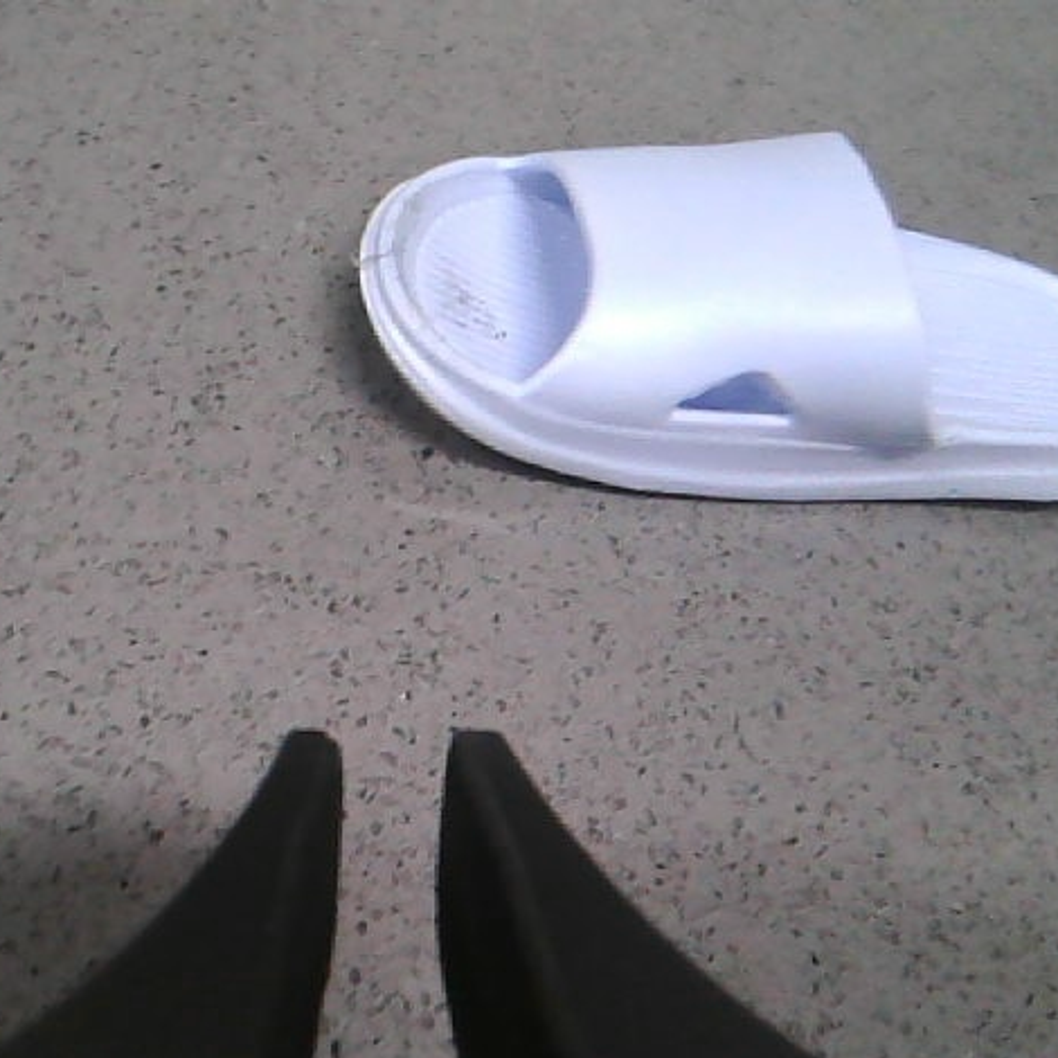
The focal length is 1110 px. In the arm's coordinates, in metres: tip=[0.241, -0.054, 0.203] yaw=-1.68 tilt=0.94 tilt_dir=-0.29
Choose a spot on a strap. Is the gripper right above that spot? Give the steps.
Strap: pixel (741, 257)
Where the gripper would land: (239, 966)
Offset right in the image ≈ 0.096 m
Offset up in the image ≈ 0.152 m
Image right, in the arm's axes = (cos(yaw), sin(yaw)) = (cos(-1.68), sin(-1.68)) = (-0.109, -0.994)
Image up, in the arm's axes = (-sin(yaw), cos(yaw)) = (0.994, -0.109)
Move = offset right × image right + offset up × image up = 0.096 × (-0.109, -0.994) + 0.152 × (0.994, -0.109) = (0.141, -0.112) m
Target = tip + move = (0.241, -0.054) + (0.141, -0.112) = (0.382, -0.166) m
Length of the move = √(0.141² + (-0.112)²) = 0.180 m
Lined up (within 0.02 m)? 0.180 ≥ 0.02, so no
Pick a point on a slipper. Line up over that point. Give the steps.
Slipper: pixel (692, 320)
Where the gripper would land: (239, 966)
Offset right in the image ≈ 0.084 m
Offset up in the image ≈ 0.135 m
Image right, in the arm's axes = (cos(yaw), sin(yaw)) = (cos(-1.68), sin(-1.68)) = (-0.109, -0.994)
Image up, in the arm's axes = (-sin(yaw), cos(yaw)) = (0.994, -0.109)
Move = offset right × image right + offset up × image up = 0.084 × (-0.109, -0.994) + 0.135 × (0.994, -0.109) = (0.125, -0.098) m
Target = tip + move = (0.241, -0.054) + (0.125, -0.098) = (0.366, -0.152) m
Length of the move = √(0.125² + (-0.098)²) = 0.159 m
Lined up before the move (within 0.02 m)? 0.159 ≥ 0.02, so no
